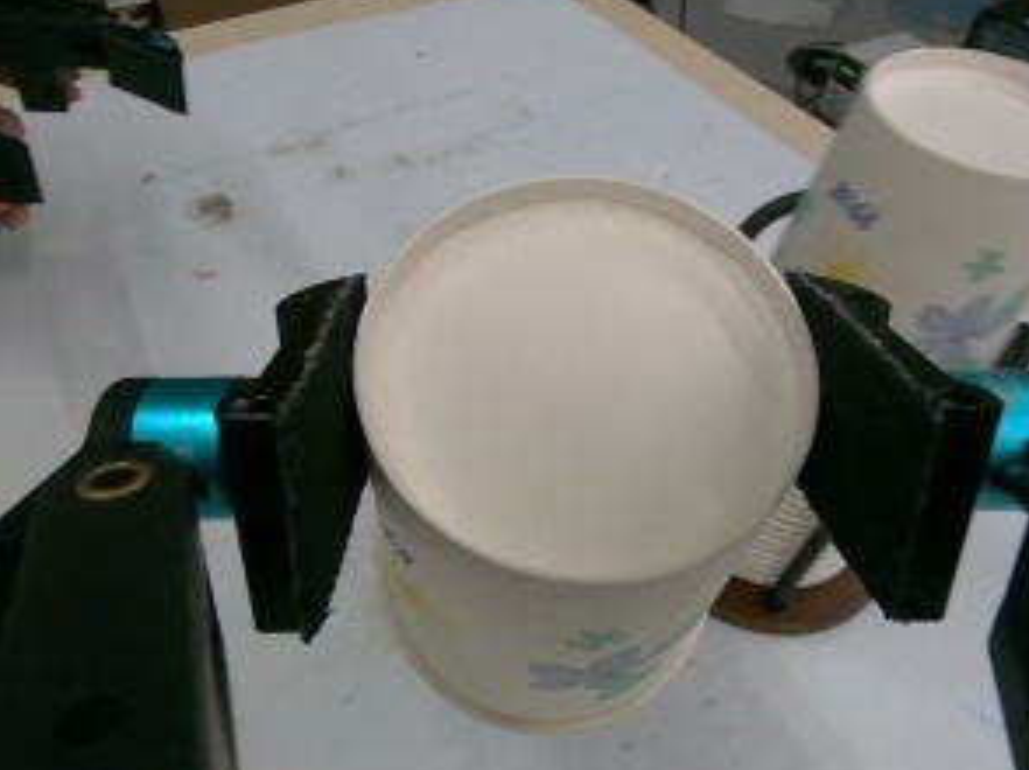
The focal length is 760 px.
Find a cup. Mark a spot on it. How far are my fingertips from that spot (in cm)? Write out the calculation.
Where the fingertips would meet: at (573, 418), depth ~ 11.2 cm
Cup: at (568, 376), depth ~ 9.2 cm
Forward = object depth - fingertip depth = 9.2 - 11.2 = -2.0 cm
Right of the fingertips ~ -0.2 cm
Down from the fingertips ~ -0.6 cm
Distance = sqrt(forward**2 + right**2 + down**2) = sqrt((-2.0)**2 + (-0.2)**2 + (-0.6)**2) = 2.1 cm
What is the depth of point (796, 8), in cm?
217.3
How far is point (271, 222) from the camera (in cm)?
42.2
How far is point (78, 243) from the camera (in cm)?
40.5
